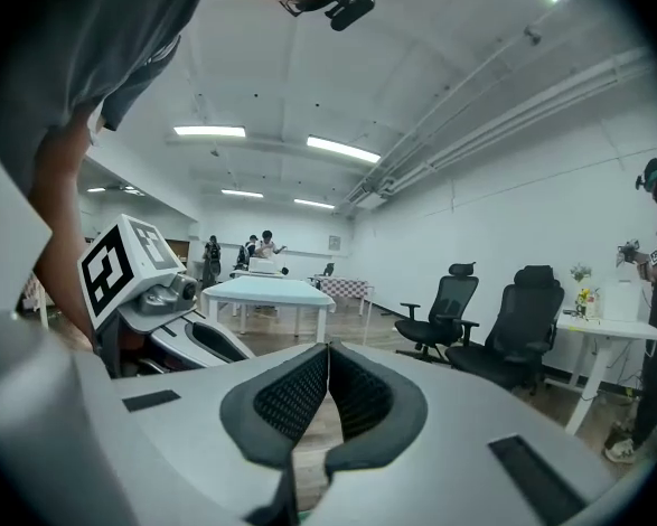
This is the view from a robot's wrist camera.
Looking at this photo, what's the depth of the spot at pixel (x=454, y=144)? Round it.
roughly 6 feet

Can you tell me which is farther away, the spot at pixel (x=300, y=105) or the spot at pixel (x=253, y=176)?
the spot at pixel (x=253, y=176)

Tell me which of the spot at pixel (x=261, y=120) and the spot at pixel (x=234, y=243) sits nearer to the lens.
the spot at pixel (x=261, y=120)

Next, the distance between the spot at pixel (x=300, y=105) and the spot at pixel (x=261, y=120). Round it.
roughly 3 feet

